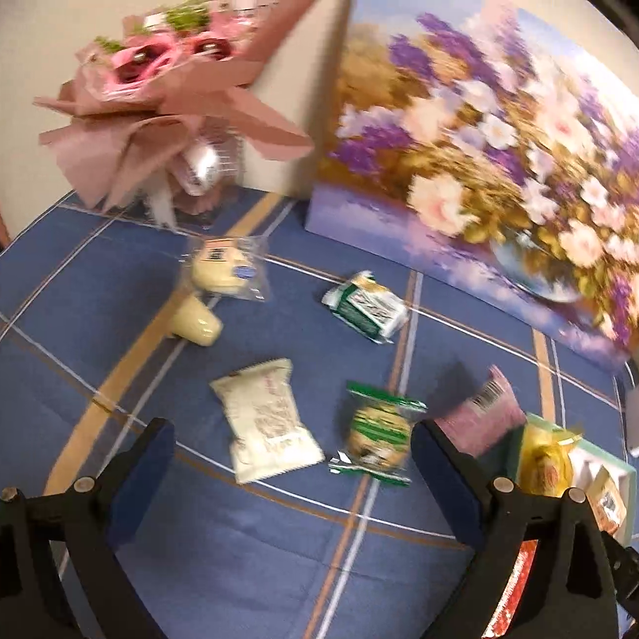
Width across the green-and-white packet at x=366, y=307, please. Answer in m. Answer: 0.071 metres
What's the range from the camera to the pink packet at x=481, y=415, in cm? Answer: 20.4 centimetres
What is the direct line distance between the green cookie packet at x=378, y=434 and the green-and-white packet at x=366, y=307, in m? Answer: 0.121 metres
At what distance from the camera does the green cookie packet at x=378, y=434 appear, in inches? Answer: 8.4 inches
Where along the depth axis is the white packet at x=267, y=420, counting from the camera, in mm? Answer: 217 millimetres
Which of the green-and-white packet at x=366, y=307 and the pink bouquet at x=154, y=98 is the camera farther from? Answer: the green-and-white packet
